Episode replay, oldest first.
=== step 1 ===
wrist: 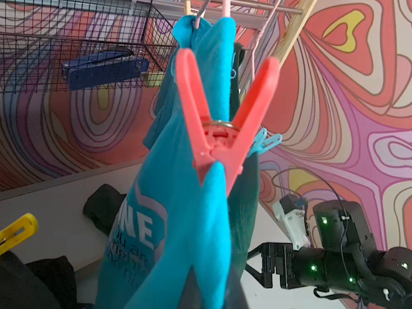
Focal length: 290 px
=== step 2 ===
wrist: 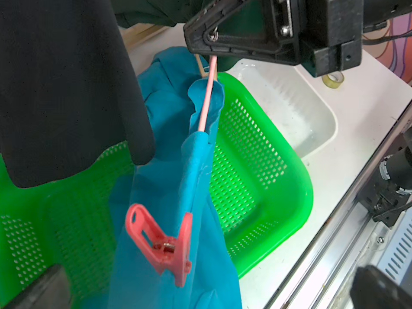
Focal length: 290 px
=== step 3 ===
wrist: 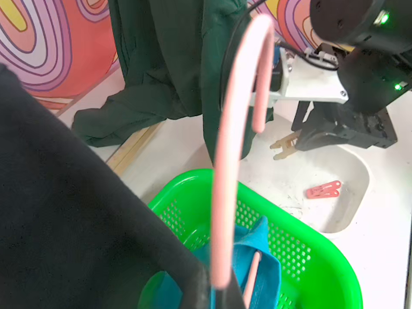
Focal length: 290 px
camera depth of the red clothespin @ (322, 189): 49.8 centimetres
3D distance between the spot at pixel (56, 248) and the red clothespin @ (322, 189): 45.1 centimetres
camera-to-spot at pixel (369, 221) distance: 47.4 centimetres
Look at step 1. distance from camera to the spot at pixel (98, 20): 56.6 centimetres
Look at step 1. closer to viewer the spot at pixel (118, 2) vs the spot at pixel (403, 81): the spot at pixel (118, 2)
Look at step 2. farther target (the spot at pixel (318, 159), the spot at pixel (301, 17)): the spot at pixel (318, 159)
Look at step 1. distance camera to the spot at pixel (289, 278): 51.7 centimetres
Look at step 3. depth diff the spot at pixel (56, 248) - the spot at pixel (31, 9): -43.1 centimetres
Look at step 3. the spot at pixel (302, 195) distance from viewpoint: 50.5 centimetres
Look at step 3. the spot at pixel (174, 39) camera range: 41.6 centimetres
